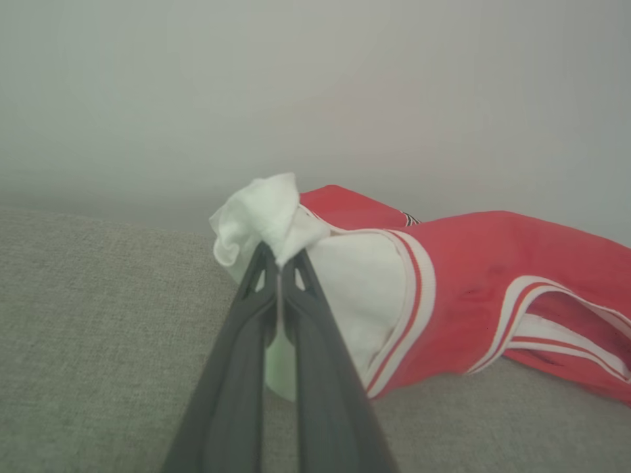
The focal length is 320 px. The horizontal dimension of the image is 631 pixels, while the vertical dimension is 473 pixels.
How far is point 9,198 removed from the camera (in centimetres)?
33.7

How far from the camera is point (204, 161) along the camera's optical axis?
1.028 ft

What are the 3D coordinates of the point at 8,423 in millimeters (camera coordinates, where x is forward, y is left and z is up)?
(119, 128, -79)

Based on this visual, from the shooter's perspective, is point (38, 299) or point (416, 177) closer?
point (38, 299)

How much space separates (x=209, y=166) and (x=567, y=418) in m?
0.342

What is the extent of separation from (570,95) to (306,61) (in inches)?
9.06

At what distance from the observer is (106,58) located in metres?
0.247

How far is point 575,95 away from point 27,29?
18.39 inches

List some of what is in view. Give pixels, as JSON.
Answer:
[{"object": "garment", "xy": [497, 263]}]

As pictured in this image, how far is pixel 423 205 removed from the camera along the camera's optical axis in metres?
0.356

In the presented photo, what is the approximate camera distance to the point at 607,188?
346 millimetres

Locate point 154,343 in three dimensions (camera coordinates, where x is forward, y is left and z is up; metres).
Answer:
(0.165, 0.086, -0.057)

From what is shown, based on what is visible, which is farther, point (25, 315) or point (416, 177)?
point (416, 177)

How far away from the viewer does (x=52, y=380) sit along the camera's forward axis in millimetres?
137

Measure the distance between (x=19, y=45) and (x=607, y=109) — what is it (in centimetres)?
51.6

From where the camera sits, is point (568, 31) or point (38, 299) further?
point (568, 31)

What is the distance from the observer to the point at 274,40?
0.245 m

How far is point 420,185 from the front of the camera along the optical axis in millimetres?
340
